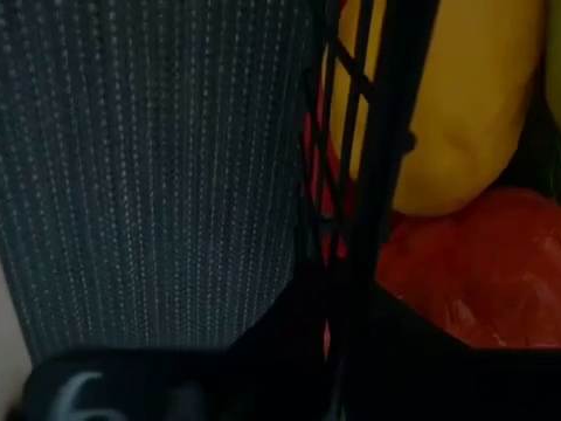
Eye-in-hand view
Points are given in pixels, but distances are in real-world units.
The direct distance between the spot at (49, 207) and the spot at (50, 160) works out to 2.9 cm.
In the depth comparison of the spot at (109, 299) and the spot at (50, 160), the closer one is the spot at (50, 160).
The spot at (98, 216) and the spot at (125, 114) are 6.5 cm apart.
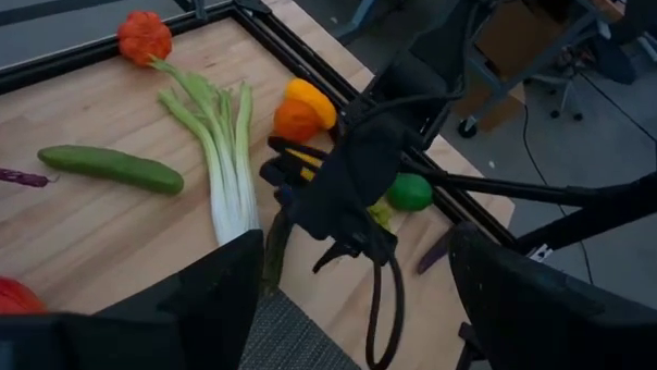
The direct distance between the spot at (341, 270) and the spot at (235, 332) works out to 46.9 cm.
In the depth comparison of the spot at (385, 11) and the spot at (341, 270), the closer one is the spot at (341, 270).
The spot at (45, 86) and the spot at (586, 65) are 408.9 cm apart.
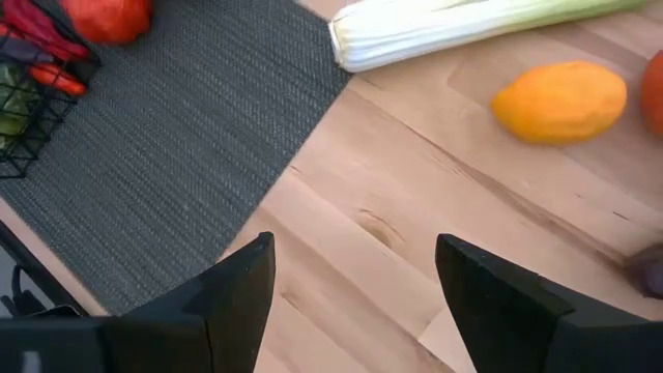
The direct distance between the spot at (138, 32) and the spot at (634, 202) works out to 46.5 cm.
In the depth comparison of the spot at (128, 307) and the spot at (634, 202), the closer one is the spot at (634, 202).
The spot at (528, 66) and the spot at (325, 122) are 17.2 cm apart.
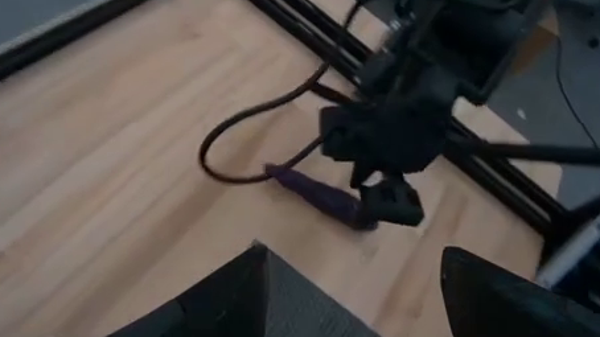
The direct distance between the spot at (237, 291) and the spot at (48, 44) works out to 58.1 cm.
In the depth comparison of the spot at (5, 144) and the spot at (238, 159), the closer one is the spot at (5, 144).
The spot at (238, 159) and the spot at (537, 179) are 55.0 cm apart.
